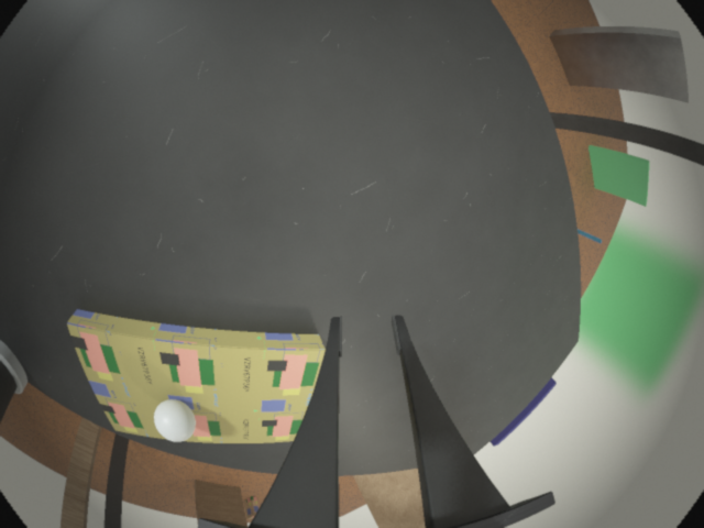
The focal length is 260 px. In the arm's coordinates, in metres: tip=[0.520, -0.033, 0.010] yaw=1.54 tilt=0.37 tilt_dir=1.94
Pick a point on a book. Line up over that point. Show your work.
Book: pixel (200, 375)
Going straight down, the gripper lands at: (322, 256)
Error right in the image ≈ -0.129 m
Error up in the image ≈ -0.085 m
Image right, in the arm's axes = (cos(yaw), sin(yaw)) = (cos(1.54), sin(1.54)) = (0.031, 1.000)
Image up, in the arm's axes = (-sin(yaw), cos(yaw)) = (-1.000, 0.031)
Move = error right × image right + error up × image up = -0.129 × (0.031, 1.000) + (-0.085) × (-1.000, 0.031) = (0.081, -0.132) m
New position = tip + move = (0.520, -0.033) + (0.081, -0.132) = (0.601, -0.165) m
Distance to move = √(0.081² + (-0.132)²) = 0.155 m
Lined up already (within 0.02 m)? 0.155 ≥ 0.02, so no
